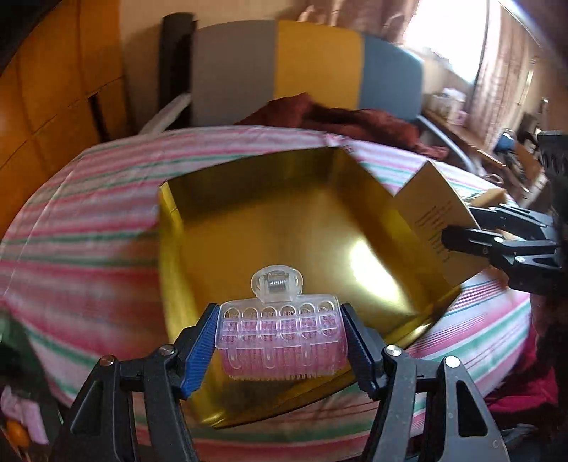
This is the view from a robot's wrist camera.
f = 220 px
<question>How far off is pixel 165,135 from whoever took this picture?
Options: 17 inches | 28 inches</question>
<answer>17 inches</answer>
<question>In terms of distance from the camera, does pixel 248,371 exceed pixel 185,408?
Options: Yes | No</question>
<answer>No</answer>
<question>Let me know the depth of pixel 115,162.
Options: 7 inches | 15 inches</question>
<answer>15 inches</answer>
<question>Please tell me the depth of pixel 162,232 as seen from the camera.
Options: 16 inches | 8 inches</question>
<answer>8 inches</answer>
<question>Depth to pixel 129,355, please.
Options: 3 inches | 7 inches</question>
<answer>7 inches</answer>
<question>Pixel 222,316 and pixel 165,135: distance?
Options: 20 inches | 71 inches | 11 inches | 38 inches</question>
<answer>20 inches</answer>
<question>Check: pixel 222,316 nearer than 2 inches to camera?
Options: No | Yes</question>
<answer>No</answer>
<question>Distance of pixel 162,232 relative to pixel 115,162?
Options: 14 inches | 7 inches | 30 inches</question>
<answer>14 inches</answer>
